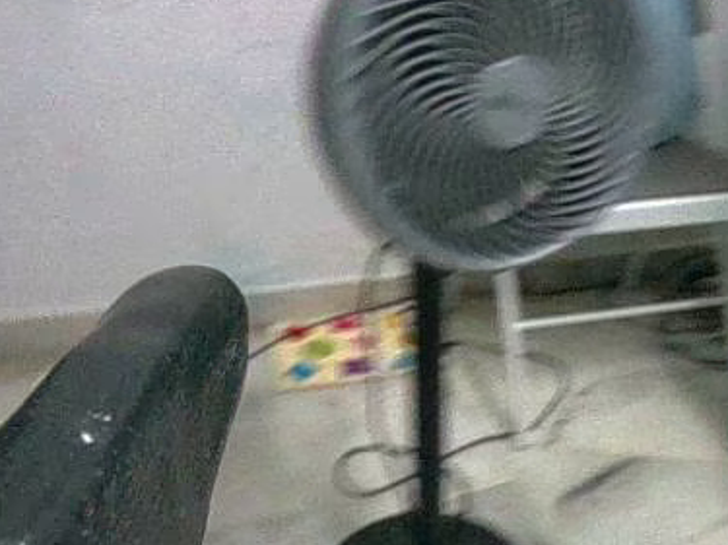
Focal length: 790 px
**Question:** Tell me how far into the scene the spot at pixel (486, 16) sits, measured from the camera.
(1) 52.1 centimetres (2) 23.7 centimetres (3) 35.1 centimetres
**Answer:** 1

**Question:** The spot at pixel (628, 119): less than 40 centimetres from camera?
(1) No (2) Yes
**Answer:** 1

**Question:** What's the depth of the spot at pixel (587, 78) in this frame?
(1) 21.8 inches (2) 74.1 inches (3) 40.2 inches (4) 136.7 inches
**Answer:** 1

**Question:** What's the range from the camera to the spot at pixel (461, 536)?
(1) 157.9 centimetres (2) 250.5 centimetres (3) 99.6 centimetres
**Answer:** 3

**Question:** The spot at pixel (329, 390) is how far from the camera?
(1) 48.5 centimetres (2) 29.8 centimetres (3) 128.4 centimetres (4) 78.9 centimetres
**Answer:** 3

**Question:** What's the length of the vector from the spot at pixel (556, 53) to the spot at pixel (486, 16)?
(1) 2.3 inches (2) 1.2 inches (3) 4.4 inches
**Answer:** 1

